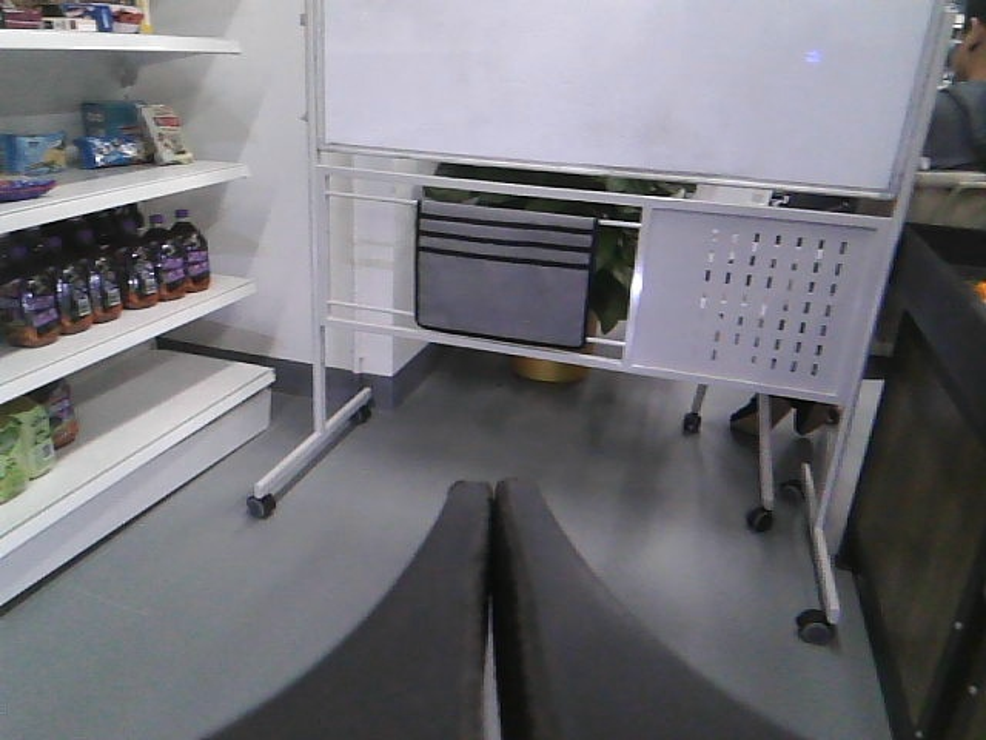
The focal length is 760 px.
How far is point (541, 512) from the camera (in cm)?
10.3
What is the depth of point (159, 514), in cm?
176.6
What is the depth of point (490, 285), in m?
1.678
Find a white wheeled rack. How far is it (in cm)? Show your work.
Pixel: (755, 299)
Opposite edges: (311, 221), (873, 326)
Apparent size = √((873 − 311)² + (326 − 221)²) = 572 px
Physical size ≈ 120.8 cm
Distance = focal length × physical size / apparent size = 760 × 120.8 / 572 = 160.5 cm
